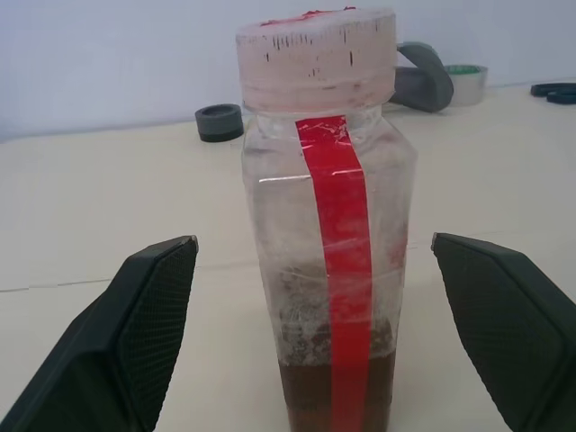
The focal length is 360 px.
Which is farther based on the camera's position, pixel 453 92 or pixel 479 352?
pixel 453 92

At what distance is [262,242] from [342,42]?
51mm

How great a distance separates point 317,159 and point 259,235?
0.086ft

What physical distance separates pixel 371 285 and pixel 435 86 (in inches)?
17.26

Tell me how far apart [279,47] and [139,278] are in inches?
2.12

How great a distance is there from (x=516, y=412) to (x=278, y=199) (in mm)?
65

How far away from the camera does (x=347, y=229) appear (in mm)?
85

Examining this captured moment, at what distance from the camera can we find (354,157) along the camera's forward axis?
80mm

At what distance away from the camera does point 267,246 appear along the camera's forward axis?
3.66 inches

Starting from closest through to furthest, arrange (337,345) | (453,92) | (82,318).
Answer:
(82,318) → (337,345) → (453,92)

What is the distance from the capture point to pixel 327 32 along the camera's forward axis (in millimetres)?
69

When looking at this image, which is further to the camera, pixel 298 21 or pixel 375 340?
pixel 375 340

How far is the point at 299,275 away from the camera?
95mm

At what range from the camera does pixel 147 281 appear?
0.069 m

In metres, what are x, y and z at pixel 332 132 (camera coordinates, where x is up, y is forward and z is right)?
(0.020, 0.082, 0.010)

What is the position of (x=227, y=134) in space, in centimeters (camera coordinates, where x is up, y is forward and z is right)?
(11.2, 46.7, -7.9)

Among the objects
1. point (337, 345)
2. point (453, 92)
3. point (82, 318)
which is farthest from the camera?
point (453, 92)

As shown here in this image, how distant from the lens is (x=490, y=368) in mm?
76

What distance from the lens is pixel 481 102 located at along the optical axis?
19.49 inches

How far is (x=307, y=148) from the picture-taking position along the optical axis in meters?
0.082

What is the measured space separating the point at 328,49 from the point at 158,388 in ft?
0.253

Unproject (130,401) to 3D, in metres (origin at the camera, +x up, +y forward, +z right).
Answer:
(-0.032, 0.062, -0.028)

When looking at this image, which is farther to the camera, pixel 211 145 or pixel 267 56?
pixel 211 145
